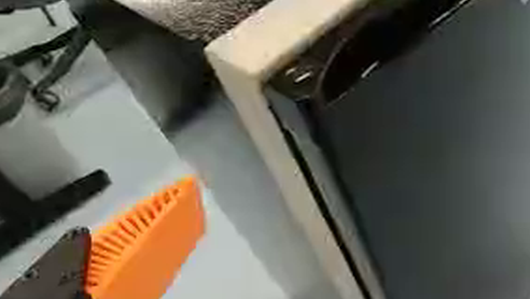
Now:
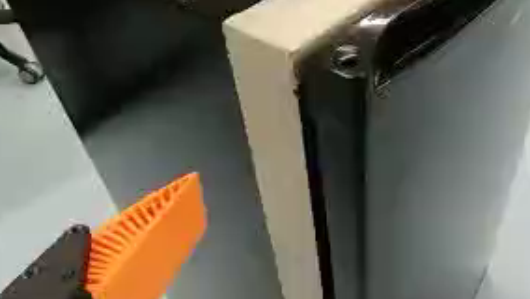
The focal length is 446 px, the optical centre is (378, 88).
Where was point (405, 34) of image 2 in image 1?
[374, 42]
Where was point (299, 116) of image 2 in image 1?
[279, 129]
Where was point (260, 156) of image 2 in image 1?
[270, 159]
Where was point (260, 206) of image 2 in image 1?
[286, 200]
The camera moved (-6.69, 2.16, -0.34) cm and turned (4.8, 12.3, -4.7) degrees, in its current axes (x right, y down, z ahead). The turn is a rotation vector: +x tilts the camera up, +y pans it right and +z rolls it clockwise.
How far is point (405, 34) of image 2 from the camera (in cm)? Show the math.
Match in image 1: (374, 42)
Lens distortion: small
With the camera's turn undone = (374, 42) rotated by (-4.8, -12.3, 4.7) degrees = (279, 75)
Parallax in x = 279 − 405 = -126 px
Pixels from centre = 279 − 378 = -99 px
Depth = (focal length × move right − pixels from centre × move ahead) / parallax = (446 × (-6.69) − (-99) × (-0.34)) / (-126) = (-2983.74 − 33.66) / (-126) = -3017.4 / (-126) = 23.9 cm
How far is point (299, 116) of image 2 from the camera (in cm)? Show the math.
Match in image 1: (279, 129)
Lens distortion: small
With the camera's turn undone = (279, 129) rotated by (-4.8, -12.3, 4.7) degrees = (165, 159)
Parallax in x = 165 − 299 = -134 px
Pixels from centre = 165 − 378 = -213 px
Depth = (focal length × move right − pixels from centre × move ahead) / parallax = (446 × (-6.69) − (-213) × (-0.34)) / (-134) = (-2983.74 − 72.42) / (-134) = -3056.16 / (-134) = 22.8 cm
